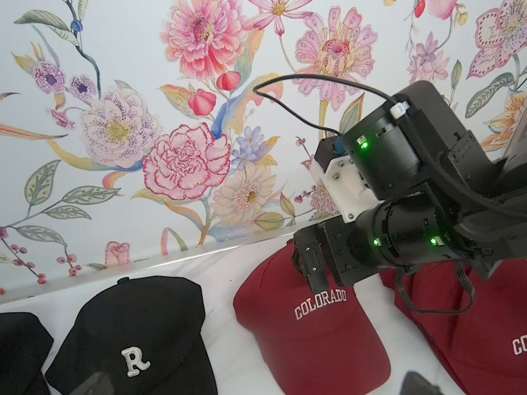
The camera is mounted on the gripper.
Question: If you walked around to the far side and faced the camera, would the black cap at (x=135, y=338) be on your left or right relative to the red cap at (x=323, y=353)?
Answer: right

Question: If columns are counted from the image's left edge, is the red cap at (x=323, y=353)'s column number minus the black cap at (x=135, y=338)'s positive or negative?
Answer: positive

